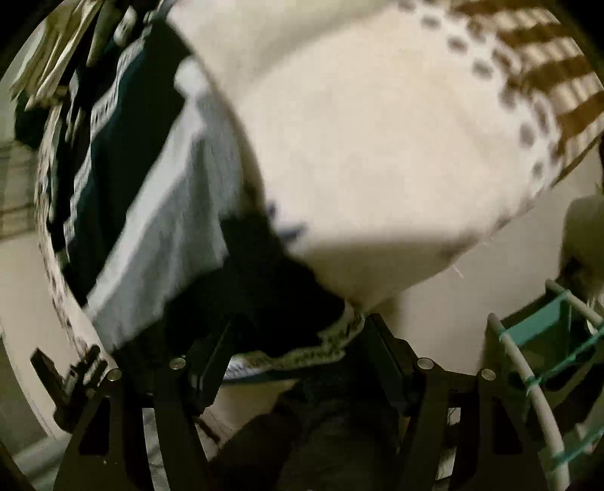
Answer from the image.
Need to know the nearer one: the spot at [173, 238] or the spot at [310, 188].
Closer: the spot at [310, 188]

what depth is the spot at [389, 206] at
I'd say 11.0 cm.

Give me the range from the camera to the spot at [233, 85].
Depth: 11.5 cm.

Camera distance of the spot at [365, 256]?
Roughly 12.3 cm from the viewpoint.

